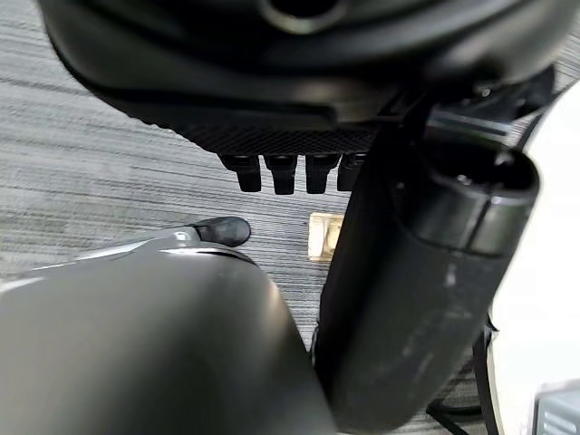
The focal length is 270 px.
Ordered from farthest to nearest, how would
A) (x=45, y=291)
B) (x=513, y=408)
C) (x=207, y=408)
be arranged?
(x=513, y=408), (x=45, y=291), (x=207, y=408)

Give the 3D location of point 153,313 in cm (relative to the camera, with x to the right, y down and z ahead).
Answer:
(-4.6, 2.6, 8.4)

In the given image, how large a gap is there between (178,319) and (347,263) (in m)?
0.056

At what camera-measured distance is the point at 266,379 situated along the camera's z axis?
6.9cm

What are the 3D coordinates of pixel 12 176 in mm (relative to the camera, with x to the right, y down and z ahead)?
(-542, -97, 500)

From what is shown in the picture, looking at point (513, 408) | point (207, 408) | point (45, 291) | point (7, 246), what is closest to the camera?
point (207, 408)

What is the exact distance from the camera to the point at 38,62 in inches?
20.47

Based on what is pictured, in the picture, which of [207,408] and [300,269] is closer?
[207,408]

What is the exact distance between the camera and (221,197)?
23.21 inches

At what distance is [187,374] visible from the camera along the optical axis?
0.220ft

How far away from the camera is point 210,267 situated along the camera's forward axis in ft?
0.355

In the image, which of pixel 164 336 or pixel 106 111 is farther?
pixel 106 111

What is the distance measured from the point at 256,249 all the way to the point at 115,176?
0.312 metres

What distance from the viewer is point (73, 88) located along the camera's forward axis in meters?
0.533

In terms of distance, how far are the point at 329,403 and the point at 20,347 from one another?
0.260 ft

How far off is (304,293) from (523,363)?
0.398m

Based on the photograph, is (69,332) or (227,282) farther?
(227,282)

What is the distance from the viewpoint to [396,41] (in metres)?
0.041

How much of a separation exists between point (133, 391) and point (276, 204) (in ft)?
1.852

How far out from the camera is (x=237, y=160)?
0.360ft

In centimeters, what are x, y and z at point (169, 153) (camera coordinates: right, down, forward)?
(-28.1, -15.5, 56.9)

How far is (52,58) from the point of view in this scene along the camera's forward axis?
1.725 feet

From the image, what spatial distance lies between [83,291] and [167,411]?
0.057 metres
